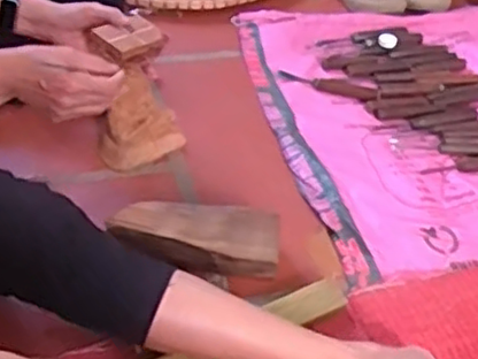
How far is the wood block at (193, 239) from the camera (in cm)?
87.1
